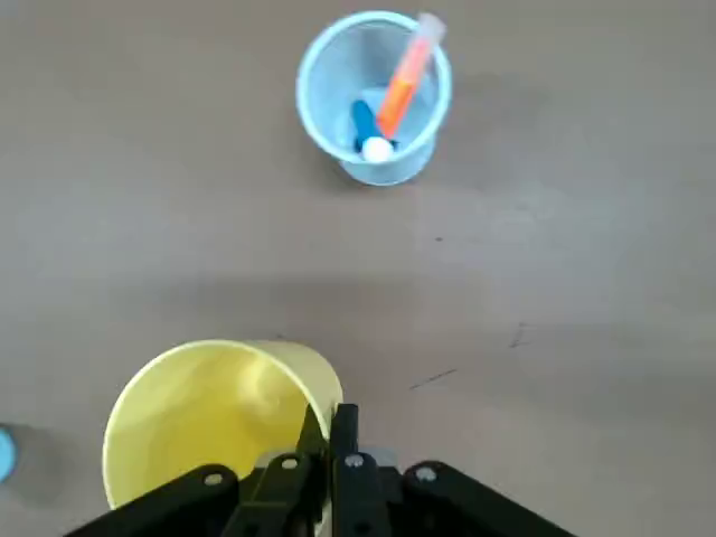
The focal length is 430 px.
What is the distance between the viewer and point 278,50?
1.168ft

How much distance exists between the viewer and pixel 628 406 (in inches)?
12.84

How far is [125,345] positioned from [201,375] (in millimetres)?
245

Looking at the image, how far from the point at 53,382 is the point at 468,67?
1.502 feet

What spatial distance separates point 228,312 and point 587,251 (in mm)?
293

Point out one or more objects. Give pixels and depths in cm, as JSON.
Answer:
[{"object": "yellow IKEA cup", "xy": [219, 415], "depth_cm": 19.8}]

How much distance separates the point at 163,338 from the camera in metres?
0.38

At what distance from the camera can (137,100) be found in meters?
0.38

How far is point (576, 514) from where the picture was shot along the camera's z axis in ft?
1.10

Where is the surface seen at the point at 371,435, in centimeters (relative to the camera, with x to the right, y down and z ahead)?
(1.0, 13.7, 35.7)

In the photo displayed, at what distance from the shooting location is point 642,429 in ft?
1.07

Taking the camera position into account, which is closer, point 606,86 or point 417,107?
point 417,107

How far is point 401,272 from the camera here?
0.35 meters

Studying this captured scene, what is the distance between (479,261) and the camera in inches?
13.34

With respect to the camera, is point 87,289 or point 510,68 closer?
point 510,68

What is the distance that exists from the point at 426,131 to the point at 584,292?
18.3 centimetres

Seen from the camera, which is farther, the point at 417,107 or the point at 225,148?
the point at 225,148

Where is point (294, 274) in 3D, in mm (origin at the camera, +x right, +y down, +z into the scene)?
(-54, 3, 362)
